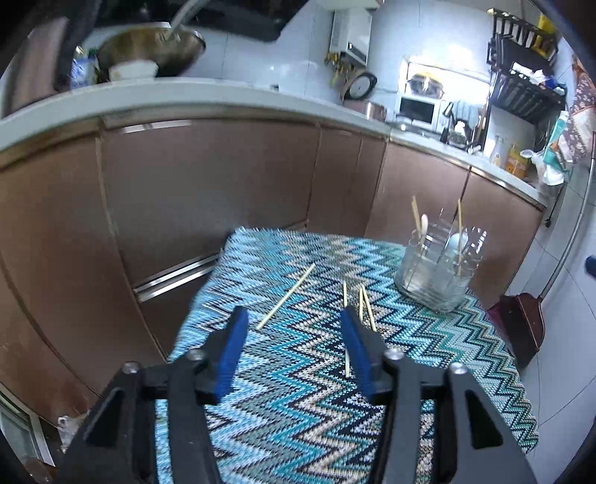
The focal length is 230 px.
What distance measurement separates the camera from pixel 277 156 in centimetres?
53.0

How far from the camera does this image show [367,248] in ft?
1.75

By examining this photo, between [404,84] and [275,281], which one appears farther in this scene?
[404,84]

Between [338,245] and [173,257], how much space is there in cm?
37.3

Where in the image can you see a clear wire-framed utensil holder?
[436,276]

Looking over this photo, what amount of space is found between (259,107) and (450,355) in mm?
593

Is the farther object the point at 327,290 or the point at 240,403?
the point at 327,290

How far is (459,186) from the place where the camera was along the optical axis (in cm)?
83.8

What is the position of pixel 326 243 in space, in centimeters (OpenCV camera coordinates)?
(7.3, -1.8, 53.3)

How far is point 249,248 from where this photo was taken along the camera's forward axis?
19.05 inches

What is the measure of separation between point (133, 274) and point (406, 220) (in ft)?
3.83

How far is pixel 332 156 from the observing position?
71.1cm

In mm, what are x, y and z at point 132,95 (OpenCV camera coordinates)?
(-244, -233, 217)

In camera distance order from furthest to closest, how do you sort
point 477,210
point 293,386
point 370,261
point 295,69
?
point 295,69
point 477,210
point 370,261
point 293,386

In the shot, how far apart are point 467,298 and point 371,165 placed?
0.76 m

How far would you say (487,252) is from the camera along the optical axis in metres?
0.82

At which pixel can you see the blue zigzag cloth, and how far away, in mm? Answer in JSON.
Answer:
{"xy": [298, 410], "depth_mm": 216}

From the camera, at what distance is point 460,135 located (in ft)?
3.43

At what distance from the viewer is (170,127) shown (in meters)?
0.30
